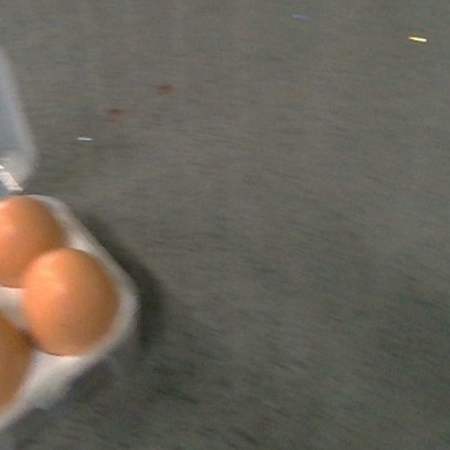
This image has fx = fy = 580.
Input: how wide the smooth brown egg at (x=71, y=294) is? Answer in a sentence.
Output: From the image, the width of the smooth brown egg at (x=71, y=294) is estimated at 3.9 centimetres.
